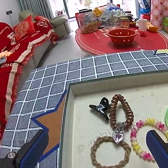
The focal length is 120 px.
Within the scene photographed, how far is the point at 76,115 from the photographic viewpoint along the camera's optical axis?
20.9 cm

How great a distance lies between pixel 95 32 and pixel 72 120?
2.984 feet

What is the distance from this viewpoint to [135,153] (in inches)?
5.16

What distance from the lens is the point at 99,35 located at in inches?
34.04

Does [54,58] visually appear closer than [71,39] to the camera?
Yes

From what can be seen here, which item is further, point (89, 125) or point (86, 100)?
point (86, 100)

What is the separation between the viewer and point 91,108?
0.666 ft

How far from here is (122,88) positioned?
22.6 centimetres

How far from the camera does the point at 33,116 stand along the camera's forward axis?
9.31 inches

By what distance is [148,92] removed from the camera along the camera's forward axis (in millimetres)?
207

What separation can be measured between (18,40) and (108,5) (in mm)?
1478

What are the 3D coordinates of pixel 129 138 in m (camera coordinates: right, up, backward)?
(0.066, -0.080, -0.151)

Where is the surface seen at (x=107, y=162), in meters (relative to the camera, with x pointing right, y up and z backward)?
(0.031, -0.108, -0.132)

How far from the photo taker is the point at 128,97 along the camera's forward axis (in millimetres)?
210

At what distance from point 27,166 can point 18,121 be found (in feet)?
0.693

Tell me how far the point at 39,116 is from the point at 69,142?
10.3cm

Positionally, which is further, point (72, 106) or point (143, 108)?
point (72, 106)
